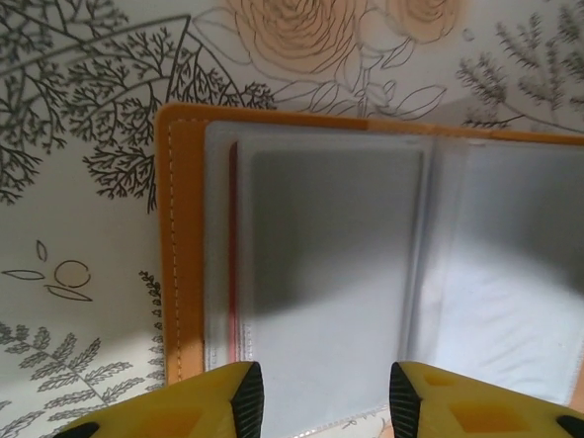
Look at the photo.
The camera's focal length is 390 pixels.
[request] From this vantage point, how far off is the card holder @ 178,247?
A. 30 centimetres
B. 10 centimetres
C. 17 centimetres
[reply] B.
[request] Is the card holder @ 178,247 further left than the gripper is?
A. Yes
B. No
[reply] A.
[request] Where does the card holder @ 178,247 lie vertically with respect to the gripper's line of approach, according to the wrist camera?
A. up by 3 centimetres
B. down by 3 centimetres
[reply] A.
